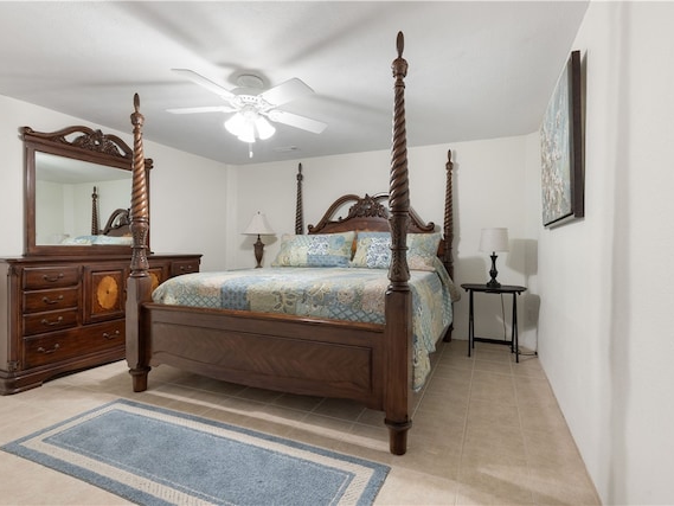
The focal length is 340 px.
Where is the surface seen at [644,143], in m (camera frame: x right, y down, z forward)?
(0.95, -0.34, 1.02)

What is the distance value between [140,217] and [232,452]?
169cm

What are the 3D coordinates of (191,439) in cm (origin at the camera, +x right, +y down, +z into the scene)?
(-79, 101, 187)

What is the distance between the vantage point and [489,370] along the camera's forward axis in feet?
9.48

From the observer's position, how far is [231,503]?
4.60ft

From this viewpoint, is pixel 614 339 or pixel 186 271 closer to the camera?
pixel 614 339

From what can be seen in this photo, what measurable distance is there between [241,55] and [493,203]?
9.54ft

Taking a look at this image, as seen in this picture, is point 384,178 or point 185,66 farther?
point 384,178

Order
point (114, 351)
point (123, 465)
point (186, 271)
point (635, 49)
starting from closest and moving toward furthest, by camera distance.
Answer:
1. point (635, 49)
2. point (123, 465)
3. point (114, 351)
4. point (186, 271)

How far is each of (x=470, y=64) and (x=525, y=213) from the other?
199 cm

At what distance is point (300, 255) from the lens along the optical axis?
3.74 m

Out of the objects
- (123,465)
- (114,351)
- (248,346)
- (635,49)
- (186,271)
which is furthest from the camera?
(186,271)

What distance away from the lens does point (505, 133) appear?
354cm

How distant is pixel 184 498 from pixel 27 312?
212 cm

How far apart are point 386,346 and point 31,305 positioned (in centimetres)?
270

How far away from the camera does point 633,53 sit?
1.11 meters

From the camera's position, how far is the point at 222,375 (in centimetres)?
223

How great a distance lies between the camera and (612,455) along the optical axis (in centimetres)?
123

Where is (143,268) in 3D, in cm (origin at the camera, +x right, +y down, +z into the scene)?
(-141, 11, 254)

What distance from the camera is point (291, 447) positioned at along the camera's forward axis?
1.79m

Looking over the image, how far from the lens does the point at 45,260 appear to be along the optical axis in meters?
2.70

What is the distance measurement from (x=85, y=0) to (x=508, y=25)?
2176mm

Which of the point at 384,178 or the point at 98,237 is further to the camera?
the point at 384,178
